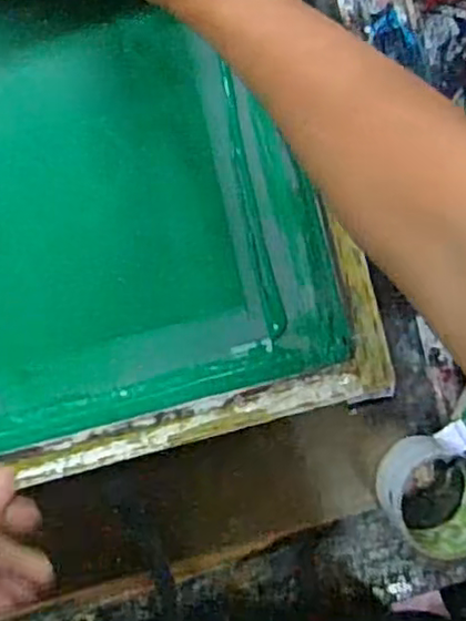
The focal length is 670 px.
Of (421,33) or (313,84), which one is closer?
(313,84)

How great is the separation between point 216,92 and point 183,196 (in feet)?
0.31

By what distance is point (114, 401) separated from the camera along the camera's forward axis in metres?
0.58

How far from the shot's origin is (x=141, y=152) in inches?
22.18

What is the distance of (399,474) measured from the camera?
0.61 metres

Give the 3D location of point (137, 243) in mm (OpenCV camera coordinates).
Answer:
(-83, -58, 578)

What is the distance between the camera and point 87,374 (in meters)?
0.58

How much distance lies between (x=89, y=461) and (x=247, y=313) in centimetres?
17.6

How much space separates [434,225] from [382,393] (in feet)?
1.05

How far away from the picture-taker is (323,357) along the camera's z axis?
1.965 feet

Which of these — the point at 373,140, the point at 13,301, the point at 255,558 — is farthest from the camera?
the point at 255,558

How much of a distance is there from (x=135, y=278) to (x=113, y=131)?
12.9cm

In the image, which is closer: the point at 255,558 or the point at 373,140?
the point at 373,140

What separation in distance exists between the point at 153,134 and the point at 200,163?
48 mm

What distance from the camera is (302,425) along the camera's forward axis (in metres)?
0.64

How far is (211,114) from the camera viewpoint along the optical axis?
0.56 m

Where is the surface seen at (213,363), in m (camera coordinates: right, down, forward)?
(-0.018, 0.042, 0.597)

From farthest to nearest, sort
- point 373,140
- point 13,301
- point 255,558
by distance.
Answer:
1. point 255,558
2. point 13,301
3. point 373,140

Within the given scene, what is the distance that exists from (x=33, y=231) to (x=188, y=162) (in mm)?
145

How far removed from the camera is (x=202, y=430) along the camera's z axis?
0.56m

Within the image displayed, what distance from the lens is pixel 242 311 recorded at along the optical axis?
59.5 cm

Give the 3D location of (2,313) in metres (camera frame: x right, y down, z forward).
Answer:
(-0.193, 0.002, 0.559)

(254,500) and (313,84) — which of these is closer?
(313,84)
